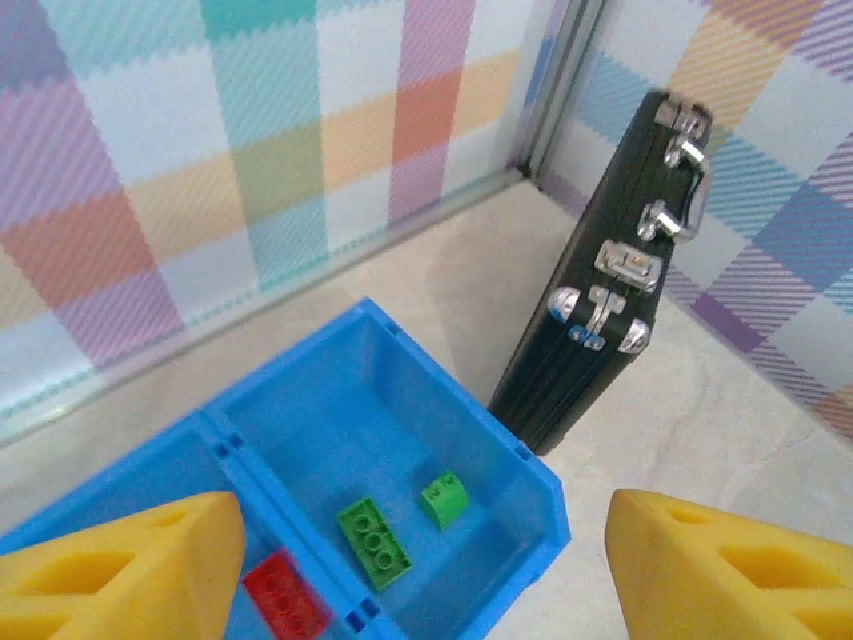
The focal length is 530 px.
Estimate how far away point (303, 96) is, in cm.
43.9
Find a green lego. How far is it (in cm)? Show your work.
Location: (380, 554)
Endpoints: (350, 505), (395, 579)
Size in the image = √((395 − 350)² + (579 − 505)²) = 87 px
Physical size ≈ 6.5 cm
Depth = focal length × physical size / size in the image = 530 × 6.5 / 87 = 39.6 cm
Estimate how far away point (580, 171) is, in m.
0.720
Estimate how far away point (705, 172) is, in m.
0.404
